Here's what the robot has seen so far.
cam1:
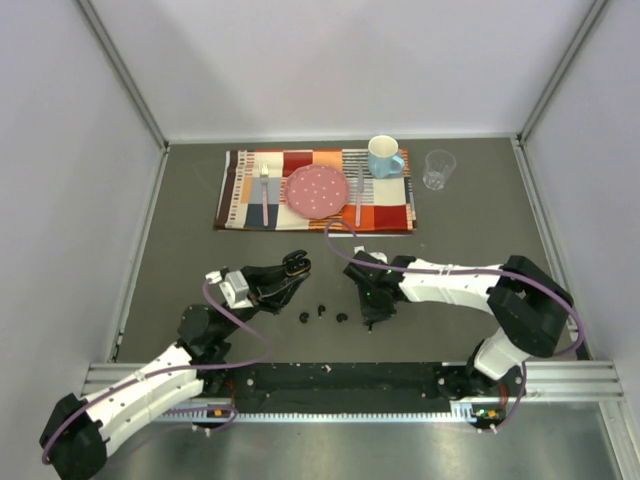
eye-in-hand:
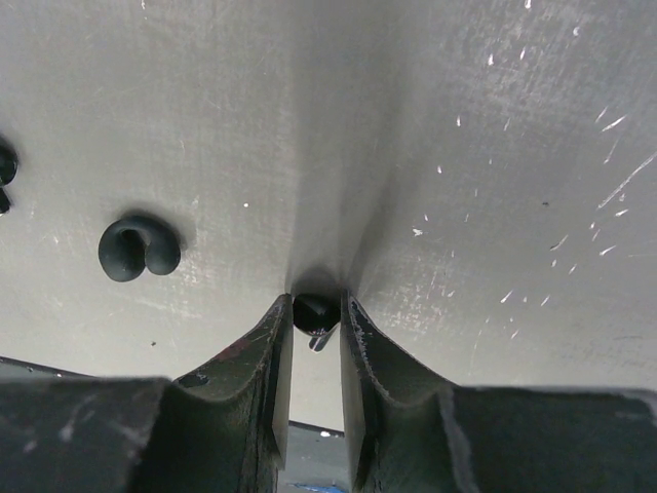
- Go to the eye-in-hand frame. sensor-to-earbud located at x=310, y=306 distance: 5.8 in
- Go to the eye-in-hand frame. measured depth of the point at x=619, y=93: 3.7 in
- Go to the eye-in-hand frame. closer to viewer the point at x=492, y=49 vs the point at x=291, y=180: The point at x=492, y=49
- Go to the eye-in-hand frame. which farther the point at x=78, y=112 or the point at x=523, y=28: The point at x=78, y=112
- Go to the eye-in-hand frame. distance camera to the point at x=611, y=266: 4.9 in
